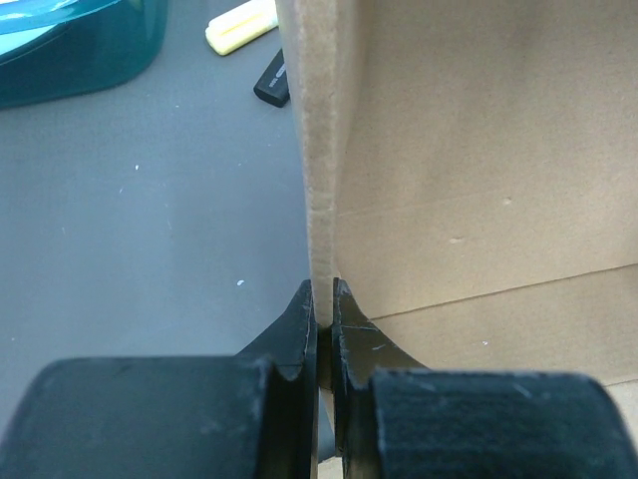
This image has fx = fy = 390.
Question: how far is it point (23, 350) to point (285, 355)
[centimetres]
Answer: The segment joining point (23, 350) and point (285, 355) has a length of 21.0 centimetres.

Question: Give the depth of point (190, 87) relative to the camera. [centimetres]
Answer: Relative to the camera, point (190, 87) sits at a depth of 27.3 centimetres.

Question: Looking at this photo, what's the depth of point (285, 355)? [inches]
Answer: The estimated depth of point (285, 355) from the camera is 3.1 inches.

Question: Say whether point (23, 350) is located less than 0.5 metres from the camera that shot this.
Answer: Yes.

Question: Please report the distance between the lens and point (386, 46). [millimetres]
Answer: From the viewpoint of this photo, point (386, 46) is 114 millimetres away.

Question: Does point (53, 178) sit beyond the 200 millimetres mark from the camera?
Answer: Yes.

